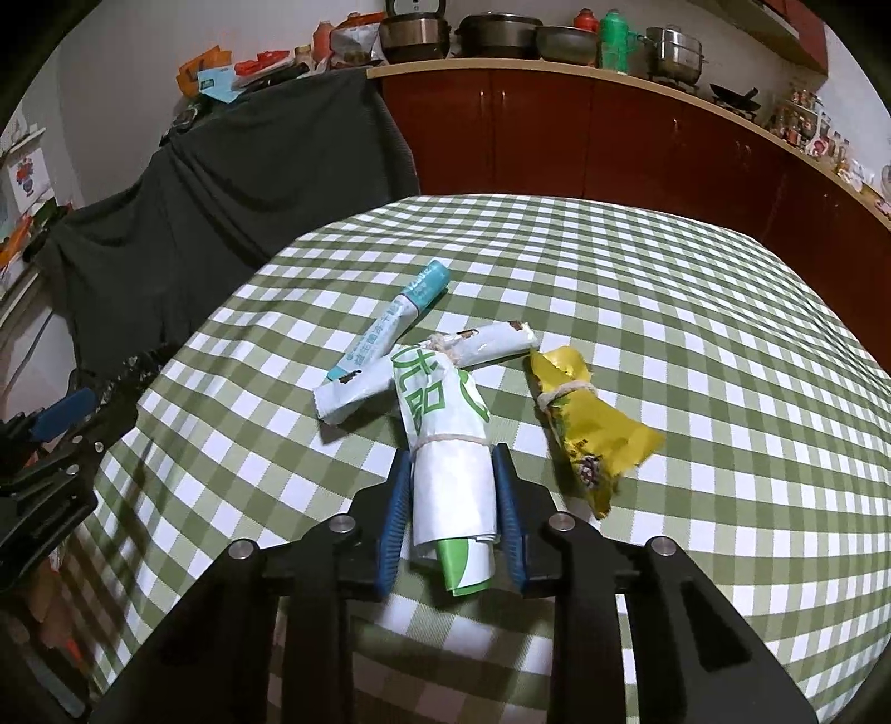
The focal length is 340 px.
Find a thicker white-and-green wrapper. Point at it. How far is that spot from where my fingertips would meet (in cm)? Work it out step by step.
Where the fingertips would meet: pixel (453, 469), depth ≈ 12.9 cm
Thicker white-and-green wrapper: pixel (444, 411), depth ≈ 11.1 cm
Forward = object depth - fingertip depth = 11.1 - 12.9 = -1.8 cm
Right of the fingertips ≈ -0.3 cm
Down from the fingertips ≈ -2.5 cm
Distance = √(forward² + right² + down²) = √((-1.8)² + (-0.3)² + (-2.5)²) = 3.1 cm
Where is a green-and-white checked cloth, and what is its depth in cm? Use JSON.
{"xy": [697, 333], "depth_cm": 17.3}
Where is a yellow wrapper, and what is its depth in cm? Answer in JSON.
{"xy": [605, 443], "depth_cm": 10.6}
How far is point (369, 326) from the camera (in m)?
0.19
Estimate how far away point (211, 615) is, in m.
0.04
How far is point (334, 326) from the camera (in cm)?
19.4
